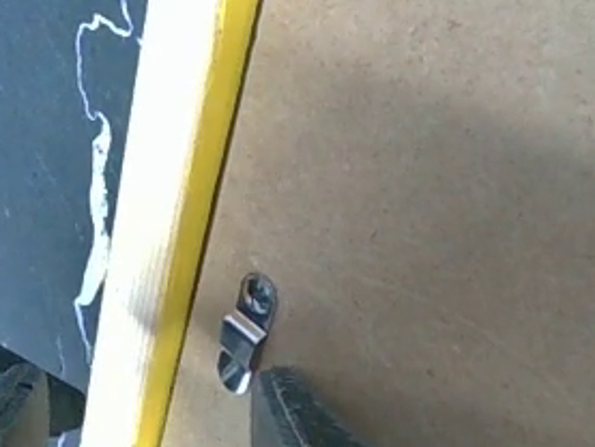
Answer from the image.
A string stretched from point <413, 413> to point <74, 24> would measure 10 centimetres.
Point <162, 314> is more remote from the camera than point <430, 106> by 4 centimetres.
Of the metal clip located at <248, 334> and point <74, 24>, the one in front from the camera's view is the metal clip located at <248, 334>.
Depth-wise, of point <514, 188> and point <78, 280>, the nearer is point <514, 188>.
The z-distance from the camera to point <82, 147> is 19 centimetres.
Point <413, 413> lies at roughly 14 centimetres from the camera.
